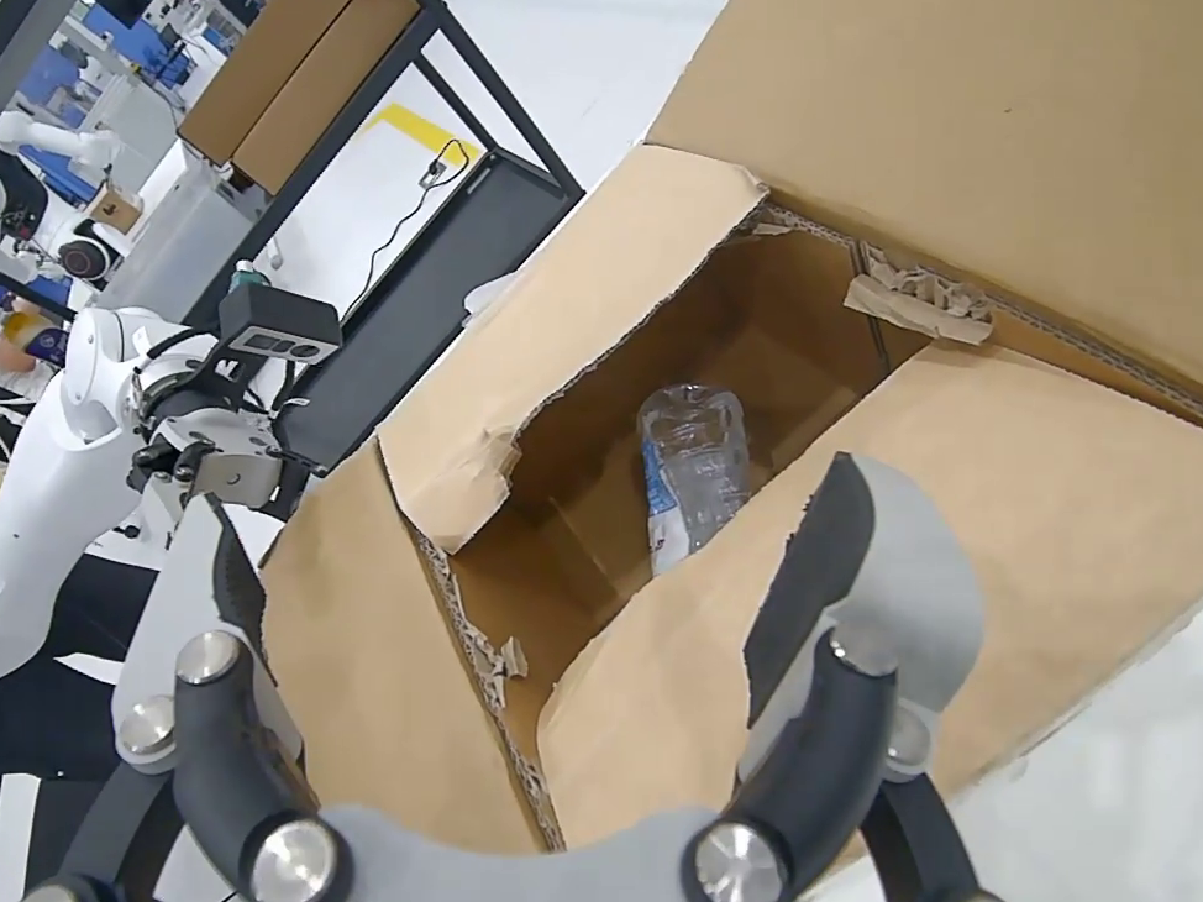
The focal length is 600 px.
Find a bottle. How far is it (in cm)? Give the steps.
Position in the image: (693, 428)
Endpoints: (646, 482), (748, 472)
Span in the image = √((748 − 646)² + (482 − 472)²) = 102 px
Actual span ≈ 6.1 cm
Depth = focal length × actual span / span in the image = 600 × 6.1 / 102 = 35.9 cm
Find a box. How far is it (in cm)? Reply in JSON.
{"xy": [985, 215], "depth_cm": 18.7}
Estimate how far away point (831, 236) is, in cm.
24.2
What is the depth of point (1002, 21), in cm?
19.7
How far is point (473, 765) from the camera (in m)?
0.23
